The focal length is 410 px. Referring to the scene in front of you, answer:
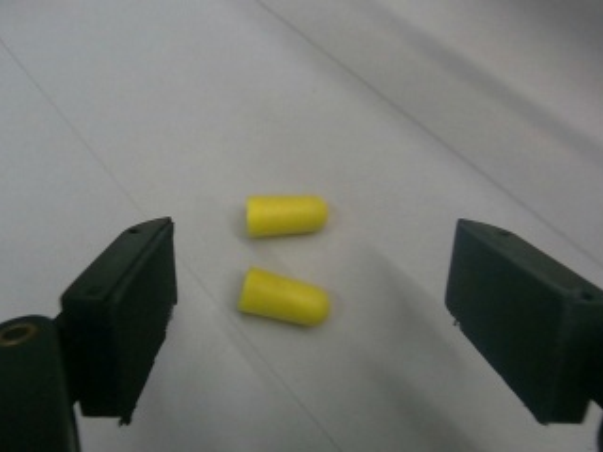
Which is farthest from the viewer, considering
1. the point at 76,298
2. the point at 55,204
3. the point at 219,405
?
the point at 55,204

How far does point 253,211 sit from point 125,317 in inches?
2.32

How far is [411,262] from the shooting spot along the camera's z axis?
0.128 metres

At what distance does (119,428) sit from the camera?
0.107 metres

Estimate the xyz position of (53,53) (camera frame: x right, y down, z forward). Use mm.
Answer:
(-100, -70, 158)

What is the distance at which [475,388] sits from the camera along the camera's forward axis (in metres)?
0.115

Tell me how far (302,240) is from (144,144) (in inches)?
2.63

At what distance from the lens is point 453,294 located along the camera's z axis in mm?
95

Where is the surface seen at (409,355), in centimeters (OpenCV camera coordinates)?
(3.0, 3.6, 11.8)

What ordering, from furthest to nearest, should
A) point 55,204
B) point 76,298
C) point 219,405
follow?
point 55,204
point 219,405
point 76,298

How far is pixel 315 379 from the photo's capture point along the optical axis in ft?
0.375

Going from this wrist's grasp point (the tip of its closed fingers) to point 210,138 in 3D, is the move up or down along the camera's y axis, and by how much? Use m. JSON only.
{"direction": "up", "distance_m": 0.038}

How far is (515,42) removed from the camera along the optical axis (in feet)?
0.537

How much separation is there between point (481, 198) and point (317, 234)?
55 millimetres

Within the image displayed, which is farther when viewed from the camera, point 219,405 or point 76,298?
point 219,405

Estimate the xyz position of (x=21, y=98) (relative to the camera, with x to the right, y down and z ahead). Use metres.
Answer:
(-0.107, -0.049, 0.149)

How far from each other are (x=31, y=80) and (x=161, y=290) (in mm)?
124

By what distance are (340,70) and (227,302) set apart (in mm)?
97

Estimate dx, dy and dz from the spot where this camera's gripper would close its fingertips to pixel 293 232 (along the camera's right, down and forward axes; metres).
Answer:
(-0.004, -0.004, 0.011)

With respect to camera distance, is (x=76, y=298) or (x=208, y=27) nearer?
(x=76, y=298)

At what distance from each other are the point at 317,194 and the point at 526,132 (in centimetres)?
7.7

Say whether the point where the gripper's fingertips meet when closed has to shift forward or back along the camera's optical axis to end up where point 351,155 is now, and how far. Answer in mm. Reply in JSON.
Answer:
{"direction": "forward", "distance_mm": 30}

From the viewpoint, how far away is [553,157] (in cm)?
14.3

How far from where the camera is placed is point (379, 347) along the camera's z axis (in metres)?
0.118

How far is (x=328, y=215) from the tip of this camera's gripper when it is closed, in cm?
2.4

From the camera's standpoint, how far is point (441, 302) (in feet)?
0.405

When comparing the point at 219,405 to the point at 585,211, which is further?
the point at 585,211
